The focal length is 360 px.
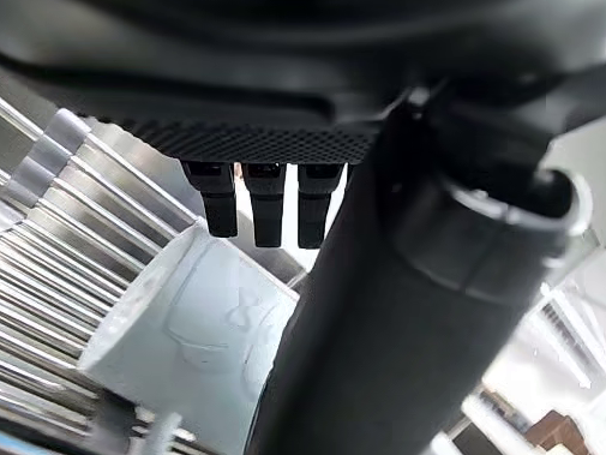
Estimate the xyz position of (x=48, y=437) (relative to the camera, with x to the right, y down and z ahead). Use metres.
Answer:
(-0.055, 0.045, 0.072)

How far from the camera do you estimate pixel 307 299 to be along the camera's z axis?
0.223 ft

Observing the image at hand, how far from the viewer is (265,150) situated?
3.21 inches

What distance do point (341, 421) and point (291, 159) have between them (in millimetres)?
58

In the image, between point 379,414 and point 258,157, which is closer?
point 379,414

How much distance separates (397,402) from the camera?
6.0cm

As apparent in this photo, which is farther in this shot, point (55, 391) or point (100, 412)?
point (55, 391)

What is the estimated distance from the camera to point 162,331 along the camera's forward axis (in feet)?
0.416

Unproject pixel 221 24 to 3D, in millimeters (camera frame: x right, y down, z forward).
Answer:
(-9, -23, 43)

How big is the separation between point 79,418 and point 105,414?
0.081m

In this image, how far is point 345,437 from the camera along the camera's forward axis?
0.217ft

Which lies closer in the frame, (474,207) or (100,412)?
(474,207)

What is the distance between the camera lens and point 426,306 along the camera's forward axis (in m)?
0.051

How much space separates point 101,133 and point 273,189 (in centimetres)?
24.4

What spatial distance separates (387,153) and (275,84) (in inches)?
0.72

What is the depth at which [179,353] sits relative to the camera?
128 mm

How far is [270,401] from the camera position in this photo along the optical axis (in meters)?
0.076
